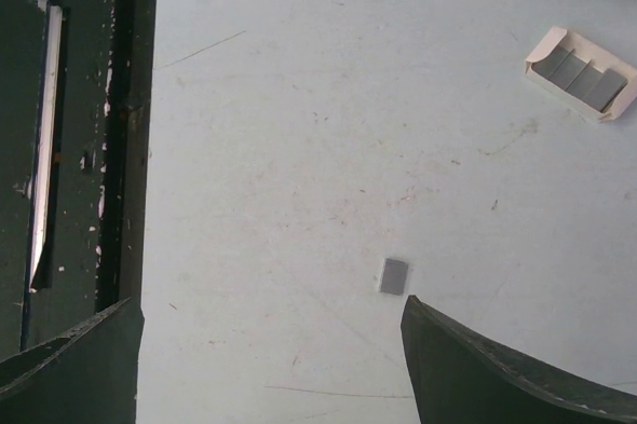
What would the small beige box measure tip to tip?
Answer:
Around 6.6 cm, longest side.
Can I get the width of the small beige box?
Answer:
Around 3.9 cm, I'd say.
